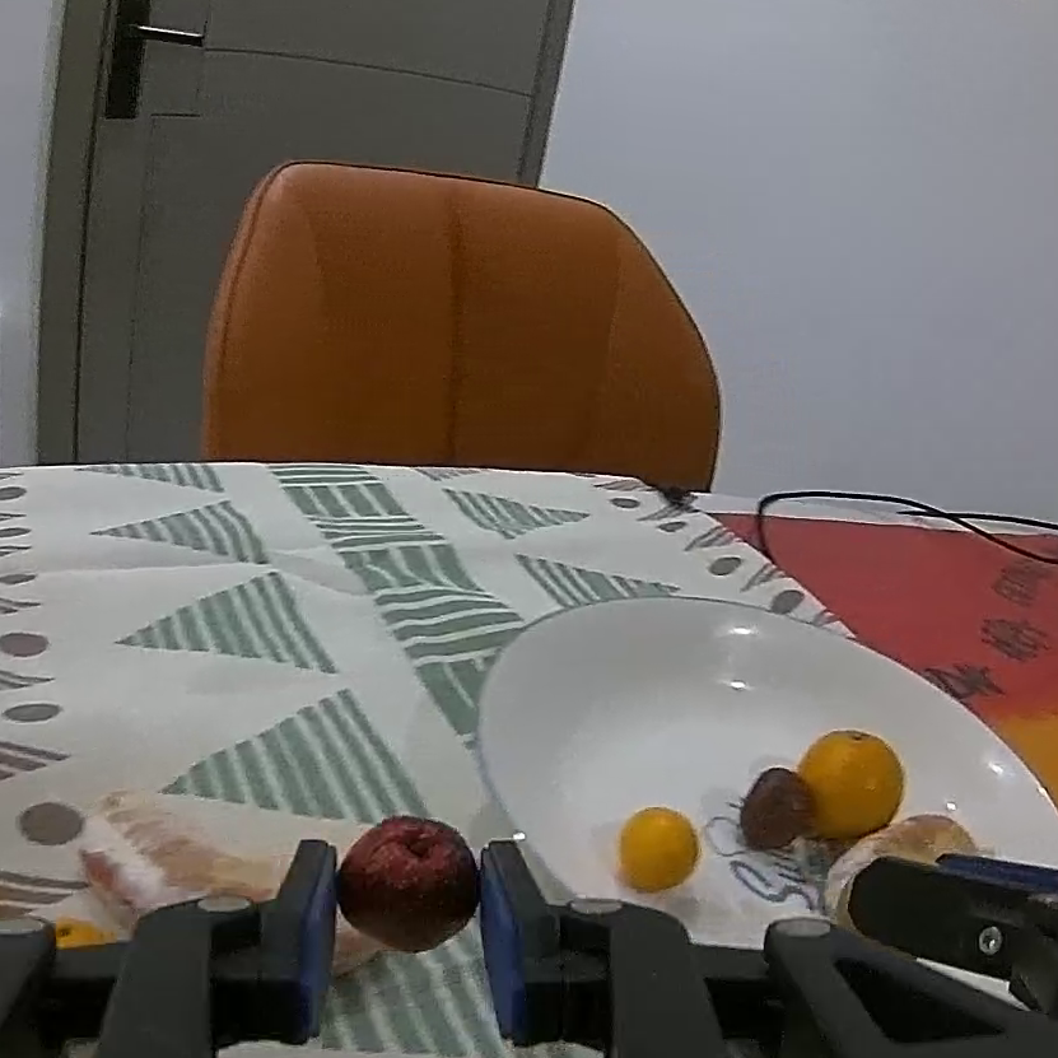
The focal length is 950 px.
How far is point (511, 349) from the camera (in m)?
0.796
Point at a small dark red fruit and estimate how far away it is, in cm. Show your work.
Position in the image: (405, 877)
Edges: (361, 931), (459, 834)
Apparent span = √((459 - 361)² + (931 - 834)²) = 138 px
True span ≈ 2.1 cm
Distance = focal length × true span / apparent span = 950 × 2.1 / 138 = 14.5 cm
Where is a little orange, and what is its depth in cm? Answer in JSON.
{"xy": [851, 774], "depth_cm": 27.9}
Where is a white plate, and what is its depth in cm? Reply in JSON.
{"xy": [624, 704], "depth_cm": 32.3}
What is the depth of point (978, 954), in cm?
13.5
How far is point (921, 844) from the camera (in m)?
0.262
